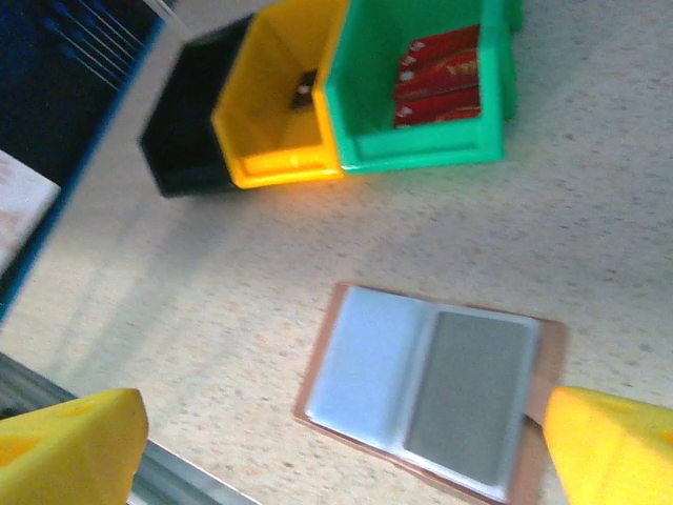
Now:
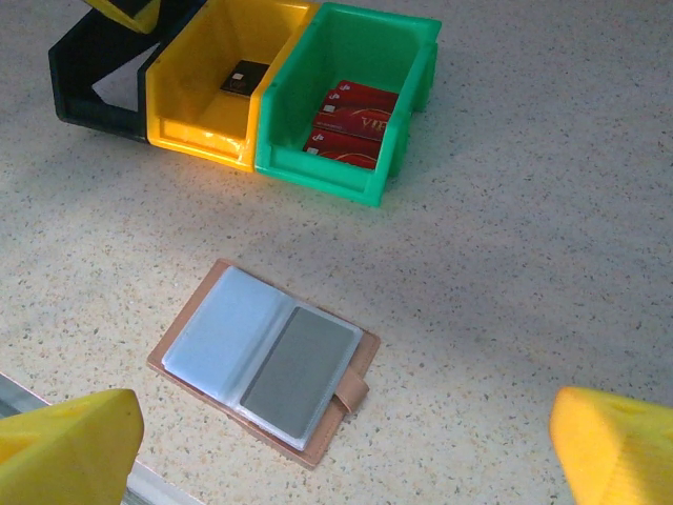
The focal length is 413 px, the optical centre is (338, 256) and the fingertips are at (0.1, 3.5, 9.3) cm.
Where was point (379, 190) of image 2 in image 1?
[497, 138]
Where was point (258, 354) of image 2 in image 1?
[410, 382]
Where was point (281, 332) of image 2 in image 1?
[430, 349]
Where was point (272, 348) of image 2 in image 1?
[425, 371]
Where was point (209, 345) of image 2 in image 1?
[352, 383]
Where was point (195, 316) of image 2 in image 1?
[328, 353]
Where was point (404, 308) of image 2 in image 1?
[588, 275]
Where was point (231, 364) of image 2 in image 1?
[382, 401]
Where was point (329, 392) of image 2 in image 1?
[517, 414]
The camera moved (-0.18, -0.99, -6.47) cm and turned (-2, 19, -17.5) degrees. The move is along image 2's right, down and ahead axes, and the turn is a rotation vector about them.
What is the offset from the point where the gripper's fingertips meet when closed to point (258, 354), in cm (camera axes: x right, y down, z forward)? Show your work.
Match in image 1: (410, 382)
Lens distortion: small
Without the rotation = (410, 382) rotated by (2, -19, 17.5) degrees = (234, 363)
Shift in x = 234 - 258 = -24 px
Pixels from centre = 234 - 338 = -104 px
Depth = (focal length · move right - pixels from centre · move ahead) / shift = (413 · (-0.18) - (-104) · (-6.47)) / (-24) = (-74.34 - 672.88) / (-24) = -747.22 / (-24) = 31.1 cm
Right of the camera = (x - centre x) · depth / focal length = (258 - 338) · 31.1 / 413 = -6.0 cm
Down from the camera = (y - centre y) · depth / focal length = (354 - 256) · 31.1 / 413 = 7.4 cm
Offset = (right, down, depth) - fingertips = (-6.0, 7.4, 31.1) - (0.1, 3.5, 9.3) = (-6.1, 3.9, 21.8) cm
Between the fingers? no
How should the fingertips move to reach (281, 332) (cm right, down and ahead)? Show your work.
Match in image 1: (430, 349)
Lens distortion: small
Without the rotation = (430, 349) rotated by (2, -19, 17.5) degrees = (264, 336)
Shift in x = 264 - 281 = -17 px
Pixels from centre = 264 - 338 = -74 px
Depth = (focal length · move right - pixels from centre · move ahead) / shift = (413 · (-0.18) - (-74) · (-6.47)) / (-17) = (-74.34 - 478.78) / (-17) = -553.12 / (-17) = 32.5 cm
Right of the camera = (x - centre x) · depth / focal length = (281 - 338) · 32.5 / 413 = -4.5 cm
Down from the camera = (y - centre y) · depth / focal length = (332 - 256) · 32.5 / 413 = 6.0 cm
Offset = (right, down, depth) - fingertips = (-4.5, 6.0, 32.5) - (0.1, 3.5, 9.3) = (-4.6, 2.5, 23.2) cm
Between the fingers? no
